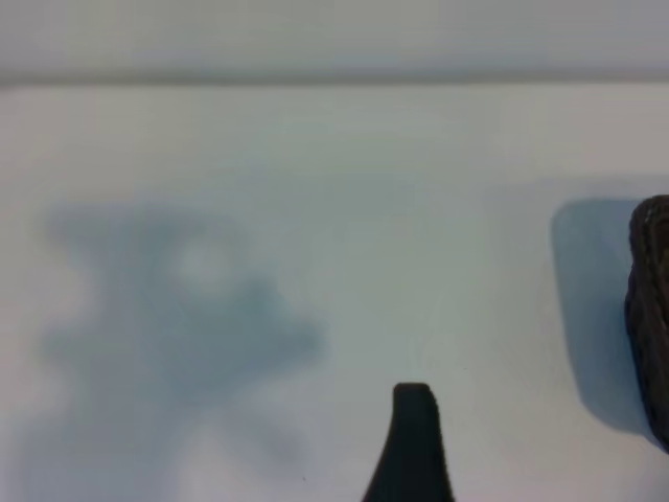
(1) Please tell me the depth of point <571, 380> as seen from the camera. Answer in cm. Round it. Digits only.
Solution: 44
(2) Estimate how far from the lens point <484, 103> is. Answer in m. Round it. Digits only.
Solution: 0.58
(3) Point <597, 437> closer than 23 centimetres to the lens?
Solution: no
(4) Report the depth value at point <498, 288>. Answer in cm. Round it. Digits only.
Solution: 47
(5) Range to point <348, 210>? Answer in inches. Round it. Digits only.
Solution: 20
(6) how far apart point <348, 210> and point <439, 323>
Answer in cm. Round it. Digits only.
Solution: 13
